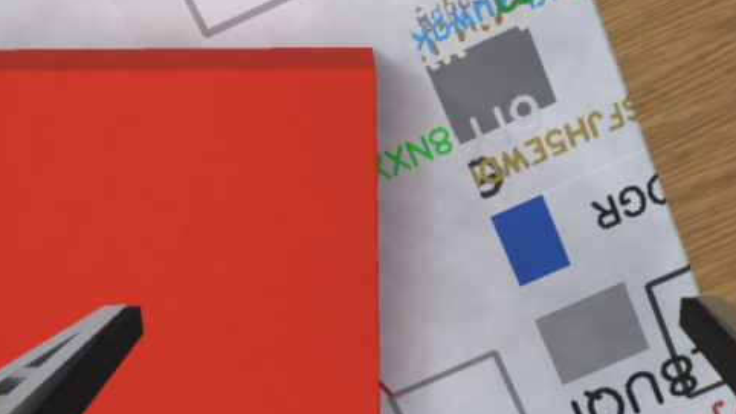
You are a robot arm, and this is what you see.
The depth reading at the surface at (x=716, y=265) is 107.5 cm.
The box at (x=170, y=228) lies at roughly 28.8 cm from the camera.
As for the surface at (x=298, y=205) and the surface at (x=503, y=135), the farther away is the surface at (x=503, y=135).
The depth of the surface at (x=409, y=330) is 40.2 cm.
